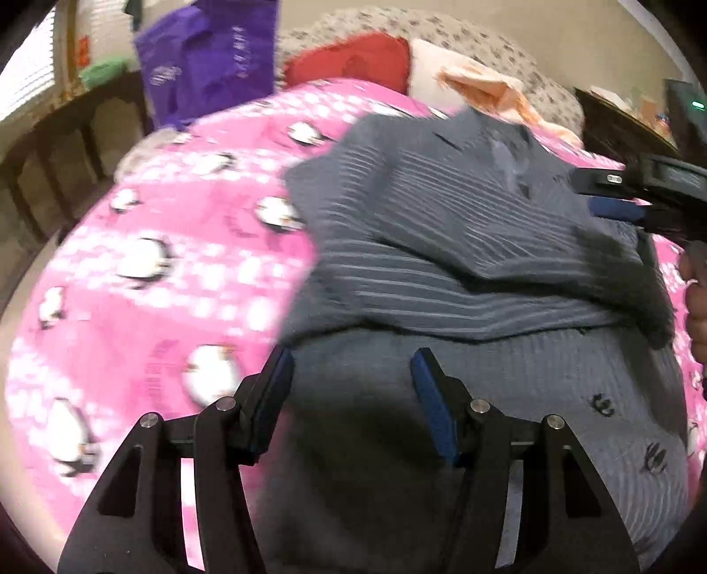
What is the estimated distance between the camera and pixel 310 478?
96mm

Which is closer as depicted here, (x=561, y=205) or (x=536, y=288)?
(x=536, y=288)

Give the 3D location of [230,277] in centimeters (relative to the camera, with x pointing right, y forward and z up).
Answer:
(-7.8, 16.6, 0.8)

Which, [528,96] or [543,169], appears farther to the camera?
[528,96]

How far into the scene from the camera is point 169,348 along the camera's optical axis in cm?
13.0

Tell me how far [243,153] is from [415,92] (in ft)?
2.201

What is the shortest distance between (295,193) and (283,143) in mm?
127

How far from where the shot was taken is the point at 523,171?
10.16 inches

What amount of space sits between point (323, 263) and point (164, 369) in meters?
0.109

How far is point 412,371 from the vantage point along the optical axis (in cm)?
11.6

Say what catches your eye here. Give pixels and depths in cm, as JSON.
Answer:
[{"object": "grey pinstriped suit jacket", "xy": [464, 274], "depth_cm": 14.2}, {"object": "pink penguin blanket", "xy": [168, 265], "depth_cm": 16.4}]

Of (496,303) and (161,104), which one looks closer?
(496,303)

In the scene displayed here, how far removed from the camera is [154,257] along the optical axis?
166 mm

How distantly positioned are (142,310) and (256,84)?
0.587 metres

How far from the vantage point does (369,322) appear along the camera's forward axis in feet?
0.442

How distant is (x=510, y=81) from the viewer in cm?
59.2

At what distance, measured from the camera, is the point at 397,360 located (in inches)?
4.95

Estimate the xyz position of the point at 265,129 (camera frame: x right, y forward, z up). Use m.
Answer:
(-0.102, 0.275, 0.192)
